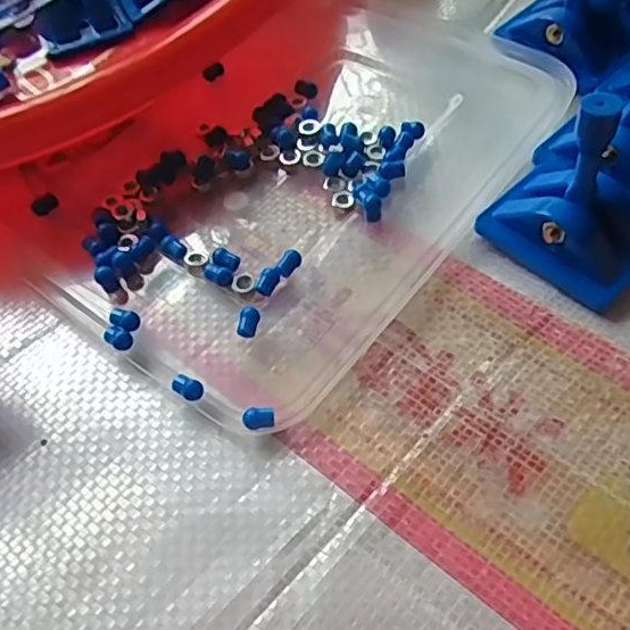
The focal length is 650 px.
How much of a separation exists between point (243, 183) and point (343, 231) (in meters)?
0.04

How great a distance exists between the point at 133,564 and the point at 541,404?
10.4 centimetres

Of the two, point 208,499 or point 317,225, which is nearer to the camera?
point 208,499

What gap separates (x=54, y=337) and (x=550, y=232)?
0.14m

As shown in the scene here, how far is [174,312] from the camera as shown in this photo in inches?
7.29

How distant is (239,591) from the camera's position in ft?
0.45

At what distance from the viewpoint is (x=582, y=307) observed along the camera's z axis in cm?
17.2

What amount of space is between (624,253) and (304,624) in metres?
0.12

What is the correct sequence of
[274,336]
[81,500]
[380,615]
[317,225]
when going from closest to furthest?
1. [380,615]
2. [81,500]
3. [274,336]
4. [317,225]

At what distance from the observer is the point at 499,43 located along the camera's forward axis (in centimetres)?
23.4

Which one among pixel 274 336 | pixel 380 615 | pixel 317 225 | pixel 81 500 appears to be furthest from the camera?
pixel 317 225

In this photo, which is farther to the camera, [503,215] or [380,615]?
[503,215]

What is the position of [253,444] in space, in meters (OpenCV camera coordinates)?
(-0.015, 0.032, 0.160)

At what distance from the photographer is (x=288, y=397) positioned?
16.6 cm

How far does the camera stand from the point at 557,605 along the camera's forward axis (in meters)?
0.13

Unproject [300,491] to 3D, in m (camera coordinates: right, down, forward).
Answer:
(-0.003, 0.042, 0.152)

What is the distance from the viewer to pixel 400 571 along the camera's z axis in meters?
0.14

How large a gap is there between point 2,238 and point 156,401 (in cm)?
8.4

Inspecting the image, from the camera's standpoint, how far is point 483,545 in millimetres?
141

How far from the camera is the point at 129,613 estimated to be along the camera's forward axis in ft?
0.45

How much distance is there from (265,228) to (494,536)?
113 mm

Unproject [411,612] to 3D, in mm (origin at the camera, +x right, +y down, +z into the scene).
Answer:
(20, 63, 133)
